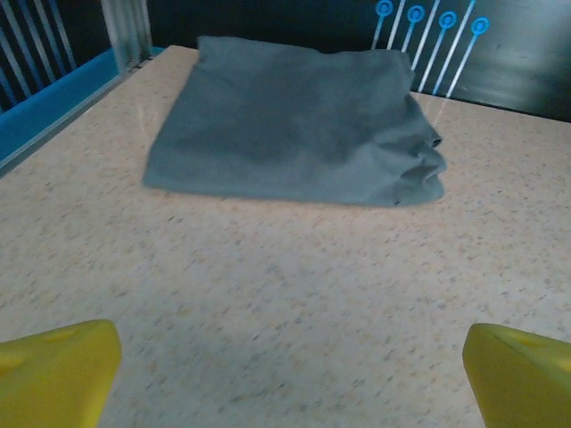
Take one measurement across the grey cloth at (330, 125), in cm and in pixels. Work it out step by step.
True size ≈ 23.9 cm
Opposite edges: (170, 112), (436, 134)
Size in the image = √((436 - 170)² + (134 - 112)²) = 267 px
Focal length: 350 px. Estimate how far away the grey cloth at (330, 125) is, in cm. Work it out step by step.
Distance = focal length × true size / size in the image = 350 × 23.9 / 267 = 31.3 cm
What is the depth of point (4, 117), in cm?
32.4
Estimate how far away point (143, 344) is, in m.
0.183
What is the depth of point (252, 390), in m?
0.173
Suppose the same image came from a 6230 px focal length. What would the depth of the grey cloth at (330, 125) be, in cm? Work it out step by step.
Distance = focal length × true size / size in the image = 6230 × 23.9 / 267 = 557.7 cm
